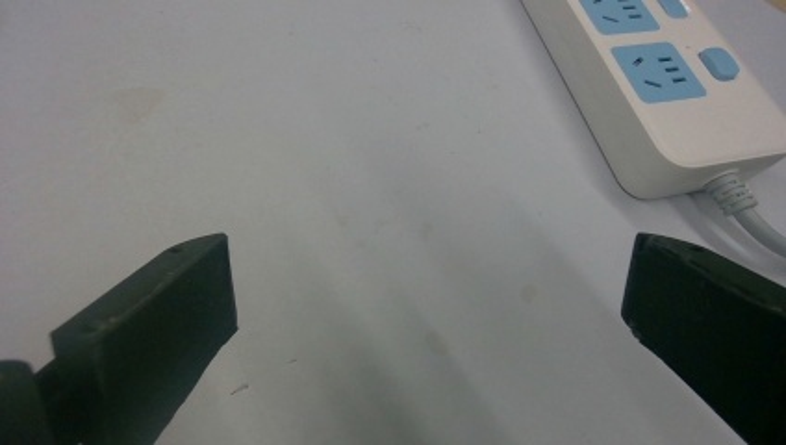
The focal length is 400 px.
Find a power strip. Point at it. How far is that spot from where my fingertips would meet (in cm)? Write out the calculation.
Where the fingertips would meet: pixel (424, 245), depth ≈ 11.2 cm
Power strip: pixel (647, 84), depth ≈ 17.8 cm
Forward = object depth - fingertip depth = 17.8 - 11.2 = 6.6 cm
Right of the fingertips ≈ 10.5 cm
Down from the fingertips ≈ -6.8 cm
Total distance = sqrt(forward^2 + right^2 + down^2) = sqrt(6.6^2 + 10.5^2 + (-6.8)^2) = 14.1 cm
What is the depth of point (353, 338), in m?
0.148
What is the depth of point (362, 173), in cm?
17.9
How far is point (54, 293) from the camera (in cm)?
14.6
